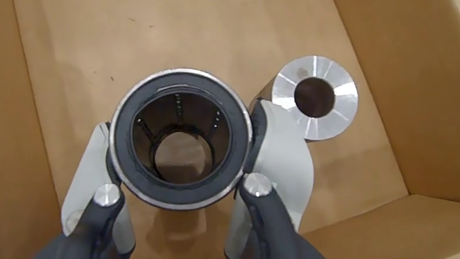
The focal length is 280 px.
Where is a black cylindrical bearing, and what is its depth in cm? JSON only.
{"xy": [198, 170], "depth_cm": 16.1}
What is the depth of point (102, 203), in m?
0.09
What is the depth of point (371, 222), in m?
0.15
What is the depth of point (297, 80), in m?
0.12
